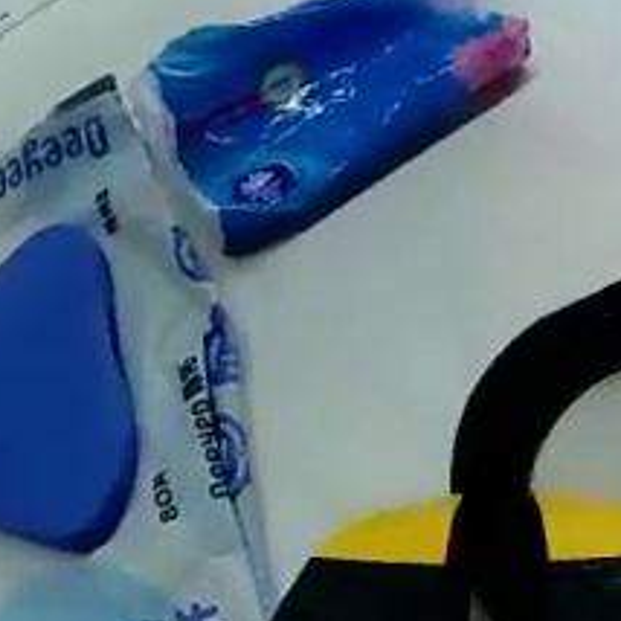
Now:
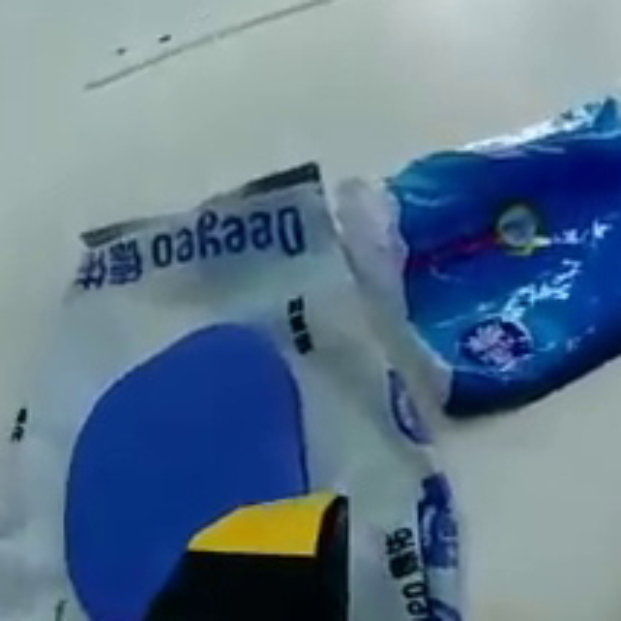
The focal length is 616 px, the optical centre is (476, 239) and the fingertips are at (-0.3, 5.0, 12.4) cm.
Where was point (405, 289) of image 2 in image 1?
[179, 155]
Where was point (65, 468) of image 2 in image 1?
out of view
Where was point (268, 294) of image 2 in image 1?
[81, 193]
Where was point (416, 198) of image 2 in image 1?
[174, 71]
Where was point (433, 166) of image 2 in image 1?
[194, 43]
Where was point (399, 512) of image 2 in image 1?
[189, 345]
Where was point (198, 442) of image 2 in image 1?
[32, 326]
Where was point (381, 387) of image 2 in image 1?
[168, 242]
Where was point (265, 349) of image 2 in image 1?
[81, 238]
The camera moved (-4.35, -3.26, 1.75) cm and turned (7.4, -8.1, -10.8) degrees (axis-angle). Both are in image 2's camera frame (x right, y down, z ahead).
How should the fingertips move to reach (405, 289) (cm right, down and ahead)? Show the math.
In image 1: (179, 155)
Lens distortion: too large to triangulate
Depth ≈ 17.7 cm
Right of the camera = (x − centre x) × depth / focal length = (405 − 476) × 17.7 / 616 = -2.0 cm
Down from the camera = (y − centre y) × depth / focal length = (289 − 239) × 17.7 / 616 = 1.4 cm
Offset = (right, down, depth) − fingertips = (-2.0, 1.4, 17.7) − (-0.3, 5.0, 12.4) = (-1.7, -3.6, 5.3) cm
Between the fingers? no
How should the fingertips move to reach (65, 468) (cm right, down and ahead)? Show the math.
In image 1: out of view, so can't triangulate
Depth ≈ 13.9 cm
Right of the camera ≈ -11.8 cm
Down from the camera ≈ 6.6 cm
Offset = (right, down, depth) − fingertips = (-11.8, 6.6, 13.9) − (-0.3, 5.0, 12.4) = (-11.5, 1.6, 1.5) cm
Between the fingers? no
